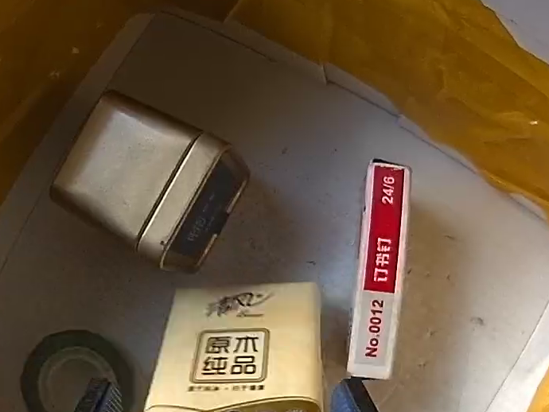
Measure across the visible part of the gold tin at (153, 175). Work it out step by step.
Real size: about 4.5 cm
Opposite edges: (119, 237), (182, 123)
Apparent size = sqrt((182 - 119)^2 + (237 - 123)^2) = 130 px
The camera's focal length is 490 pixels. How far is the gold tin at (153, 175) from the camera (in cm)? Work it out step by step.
Distance = focal length * real size / apparent size = 490 * 4.5 / 130 = 17.0 cm
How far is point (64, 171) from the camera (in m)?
0.174
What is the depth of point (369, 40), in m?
0.141
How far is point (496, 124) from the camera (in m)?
0.137
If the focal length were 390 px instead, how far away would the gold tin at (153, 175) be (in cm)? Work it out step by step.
Distance = focal length * real size / apparent size = 390 * 4.5 / 130 = 13.5 cm
